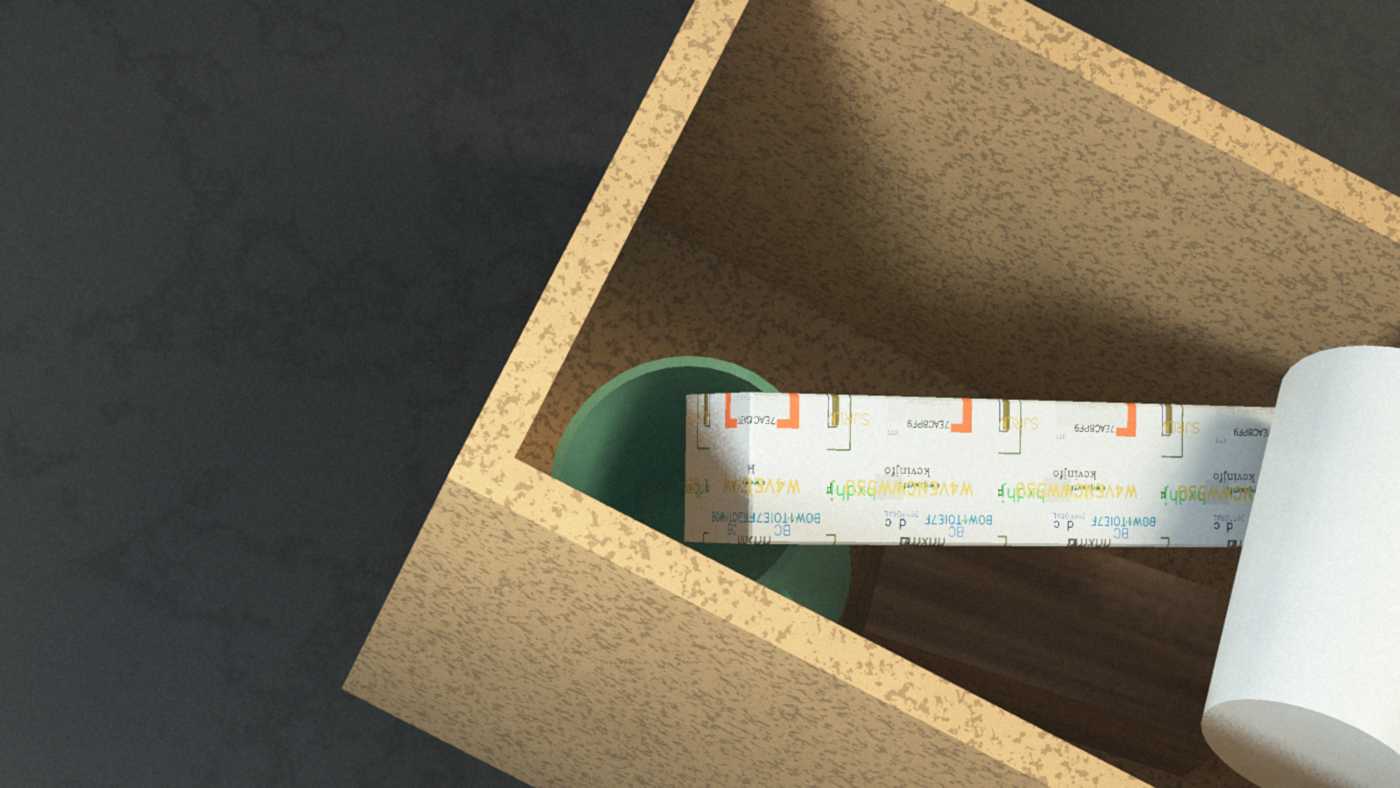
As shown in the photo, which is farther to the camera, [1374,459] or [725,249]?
[725,249]

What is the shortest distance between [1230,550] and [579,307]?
1.108 feet

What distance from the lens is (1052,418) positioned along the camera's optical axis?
1015 mm

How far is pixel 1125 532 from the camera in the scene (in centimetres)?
102.6

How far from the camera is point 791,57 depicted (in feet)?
3.457

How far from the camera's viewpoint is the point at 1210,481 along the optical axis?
3.411ft

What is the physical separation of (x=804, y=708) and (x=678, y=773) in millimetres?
105

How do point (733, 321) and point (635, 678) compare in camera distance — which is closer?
point (635, 678)

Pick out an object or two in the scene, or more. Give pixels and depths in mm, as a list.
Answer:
- block (1054, 639): 1129 mm

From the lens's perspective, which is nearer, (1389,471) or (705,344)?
(1389,471)

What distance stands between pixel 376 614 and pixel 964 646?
183mm

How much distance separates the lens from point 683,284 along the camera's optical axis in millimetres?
1185

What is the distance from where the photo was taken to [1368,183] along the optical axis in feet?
3.287

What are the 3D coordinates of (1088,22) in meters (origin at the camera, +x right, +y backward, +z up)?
(0.134, -1.253, 0.128)

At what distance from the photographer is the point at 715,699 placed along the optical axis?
978 millimetres

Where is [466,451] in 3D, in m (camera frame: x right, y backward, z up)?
(-0.059, -0.921, -0.015)

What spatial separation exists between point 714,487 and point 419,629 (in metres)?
0.105

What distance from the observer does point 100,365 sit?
1.137 metres
